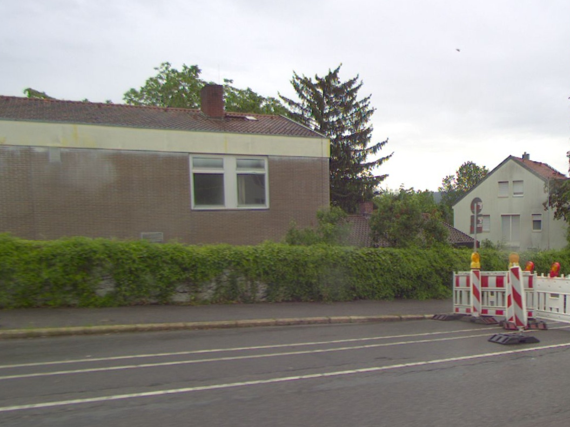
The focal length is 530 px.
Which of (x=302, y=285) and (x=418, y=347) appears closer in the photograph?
(x=418, y=347)

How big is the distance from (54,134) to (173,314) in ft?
39.9

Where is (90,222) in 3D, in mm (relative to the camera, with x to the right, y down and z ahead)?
(-6937, 375, 20377)

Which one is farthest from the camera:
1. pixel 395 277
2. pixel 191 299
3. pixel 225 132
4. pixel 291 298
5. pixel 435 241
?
pixel 225 132

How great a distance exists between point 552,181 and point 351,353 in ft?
96.4

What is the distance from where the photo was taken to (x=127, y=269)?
11.8 metres

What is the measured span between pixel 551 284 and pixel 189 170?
14821mm

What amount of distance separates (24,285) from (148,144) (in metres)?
10.7

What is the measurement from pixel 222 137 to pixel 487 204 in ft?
97.5

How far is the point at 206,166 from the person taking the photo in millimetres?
22036

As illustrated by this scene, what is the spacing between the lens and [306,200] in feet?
77.4

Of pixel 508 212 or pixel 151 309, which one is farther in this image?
pixel 508 212

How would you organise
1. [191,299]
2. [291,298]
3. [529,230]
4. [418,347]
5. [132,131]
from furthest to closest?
[529,230]
[132,131]
[291,298]
[191,299]
[418,347]

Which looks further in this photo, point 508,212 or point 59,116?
point 508,212

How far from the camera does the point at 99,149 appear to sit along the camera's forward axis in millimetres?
20517

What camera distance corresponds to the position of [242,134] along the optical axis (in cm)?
2250

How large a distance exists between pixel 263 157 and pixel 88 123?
663cm

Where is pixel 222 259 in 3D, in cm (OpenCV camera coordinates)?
(-141, 105, 1259)

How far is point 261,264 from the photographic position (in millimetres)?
12964

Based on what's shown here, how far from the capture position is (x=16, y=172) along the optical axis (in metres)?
19.6

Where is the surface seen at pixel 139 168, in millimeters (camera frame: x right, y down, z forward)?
(-5366, -1592, 21030)

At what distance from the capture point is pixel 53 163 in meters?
20.0

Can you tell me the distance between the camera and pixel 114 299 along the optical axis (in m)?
11.6
